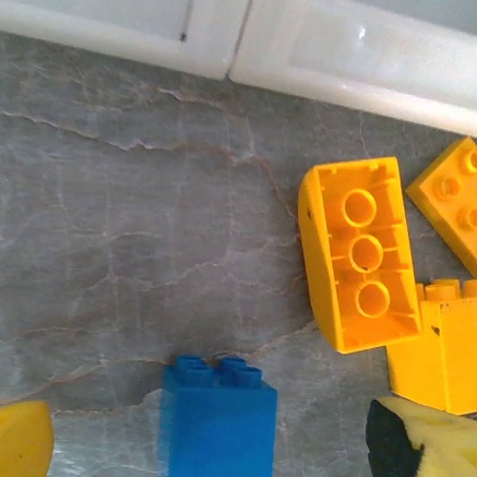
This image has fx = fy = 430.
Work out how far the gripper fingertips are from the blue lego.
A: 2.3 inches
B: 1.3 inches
B

